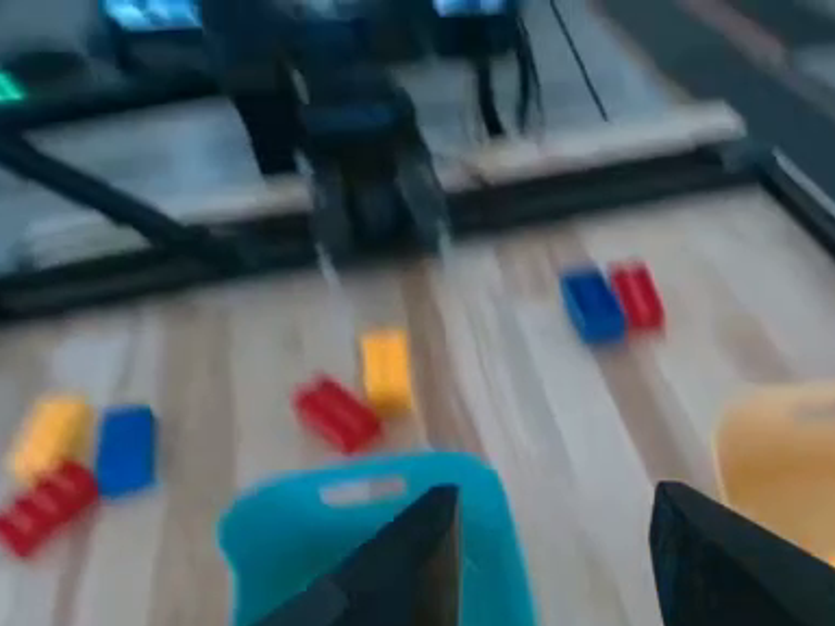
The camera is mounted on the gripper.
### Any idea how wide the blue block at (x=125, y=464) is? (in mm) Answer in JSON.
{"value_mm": 36}

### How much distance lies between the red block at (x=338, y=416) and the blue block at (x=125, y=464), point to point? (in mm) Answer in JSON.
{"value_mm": 141}

